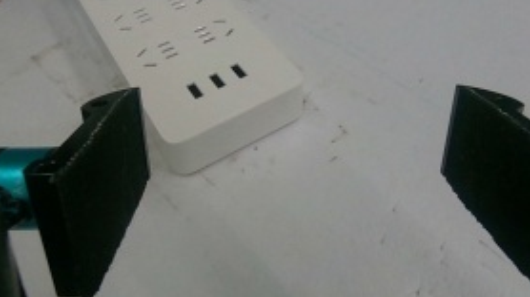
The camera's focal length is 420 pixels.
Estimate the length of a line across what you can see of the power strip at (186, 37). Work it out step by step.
Real size ≈ 8.4 cm
Edge pixels: (122, 71), (237, 11)
Size in pixels = √((237 − 122)² + (71 − 11)²) = 130 px
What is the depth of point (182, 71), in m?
0.239
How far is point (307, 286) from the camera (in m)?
0.190
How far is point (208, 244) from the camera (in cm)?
20.4
